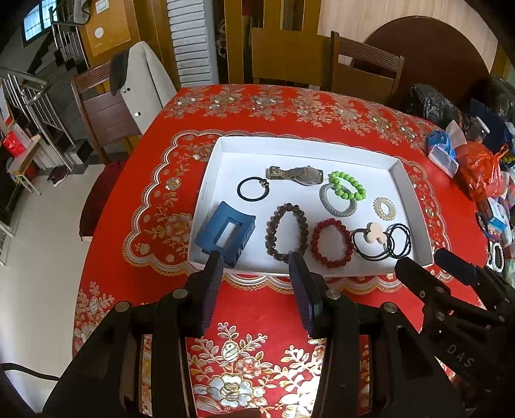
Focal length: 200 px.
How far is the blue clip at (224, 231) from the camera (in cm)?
23.2
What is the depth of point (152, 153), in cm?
33.5
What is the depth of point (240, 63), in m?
0.79
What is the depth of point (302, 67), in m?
0.71
